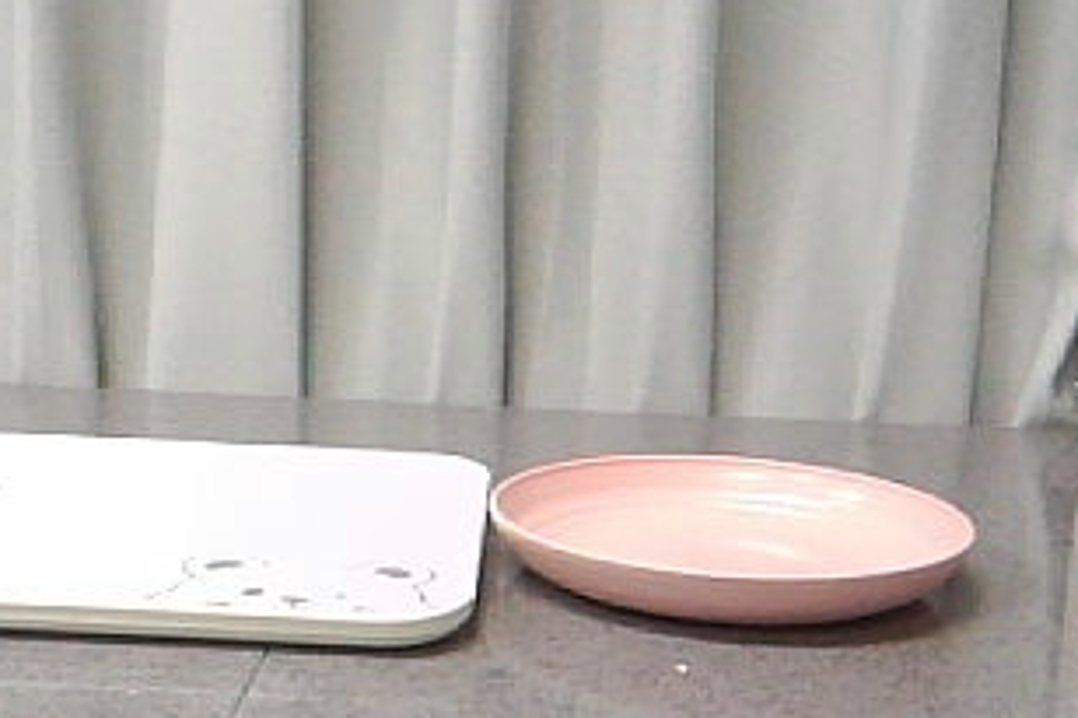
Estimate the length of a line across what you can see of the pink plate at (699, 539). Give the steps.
Physical span ≈ 18.7 cm
Edges: (505, 539), (971, 539)
Span in pixels = 971 - 505 = 466 px
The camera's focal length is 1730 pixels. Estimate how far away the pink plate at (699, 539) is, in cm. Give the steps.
Depth = focal length · physical span / span in pixels = 1730 · 18.7 / 466 = 69.4 cm
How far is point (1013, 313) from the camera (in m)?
1.06
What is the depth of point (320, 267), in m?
1.09
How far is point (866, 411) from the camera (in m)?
1.07
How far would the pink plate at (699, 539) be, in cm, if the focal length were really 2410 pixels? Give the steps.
Depth = focal length · physical span / span in pixels = 2410 · 18.7 / 466 = 96.7 cm
